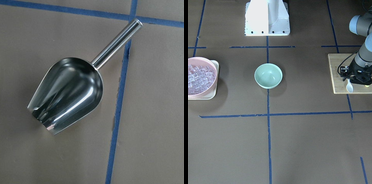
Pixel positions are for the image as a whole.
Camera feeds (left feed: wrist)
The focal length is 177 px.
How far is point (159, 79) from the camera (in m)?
0.321
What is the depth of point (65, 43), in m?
0.320
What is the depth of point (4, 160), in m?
0.339
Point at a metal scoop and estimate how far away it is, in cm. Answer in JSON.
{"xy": [68, 92], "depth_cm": 29.7}
